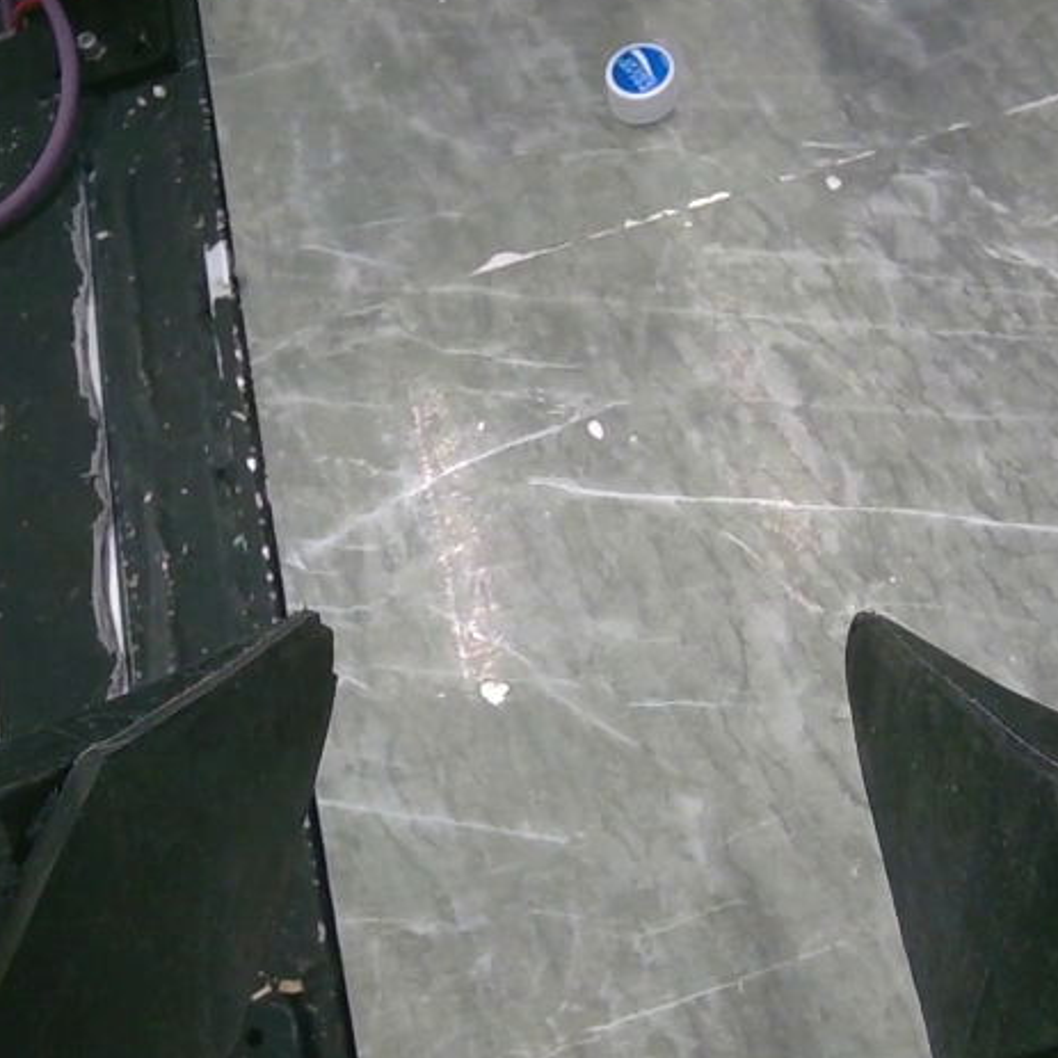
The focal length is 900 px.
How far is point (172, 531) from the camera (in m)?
0.36
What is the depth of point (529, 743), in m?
0.32
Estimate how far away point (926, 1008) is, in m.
0.11
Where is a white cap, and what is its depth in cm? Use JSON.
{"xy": [643, 69], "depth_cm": 37.6}
